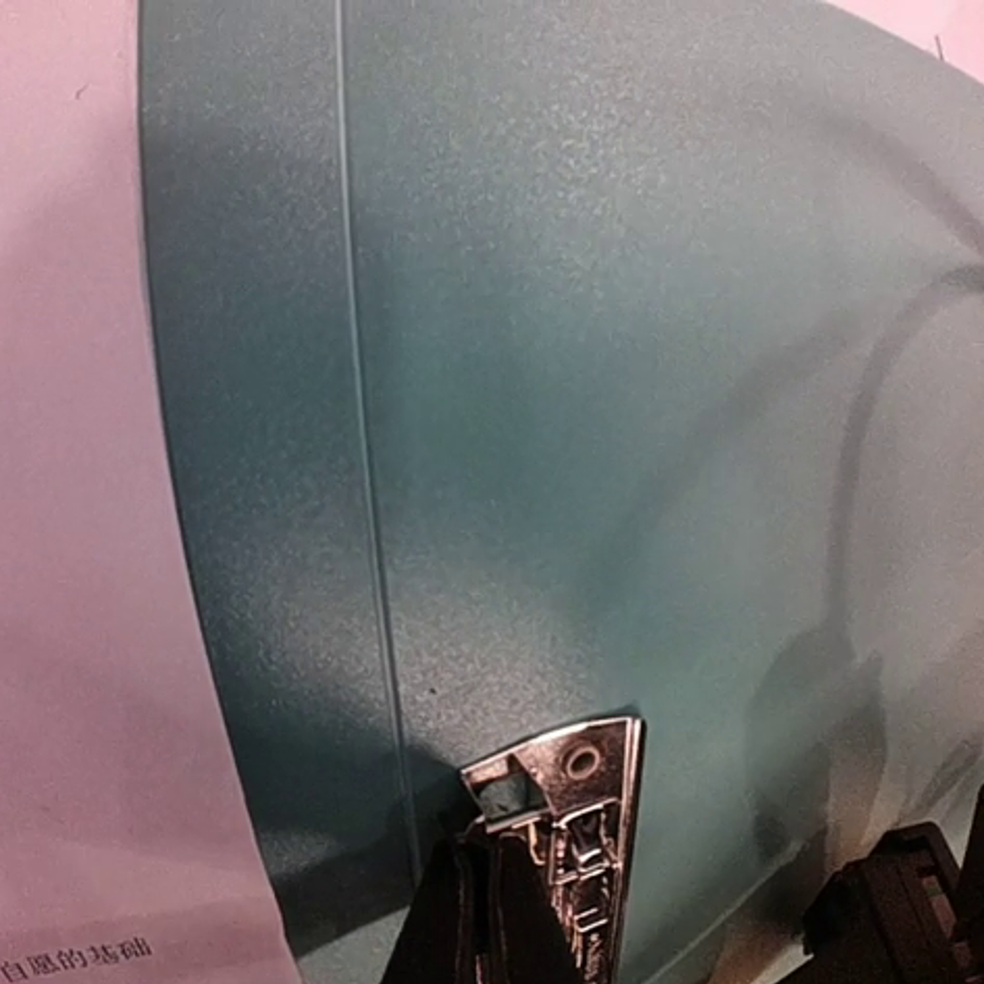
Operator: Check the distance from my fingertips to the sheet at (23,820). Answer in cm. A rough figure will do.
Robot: 6 centimeters.
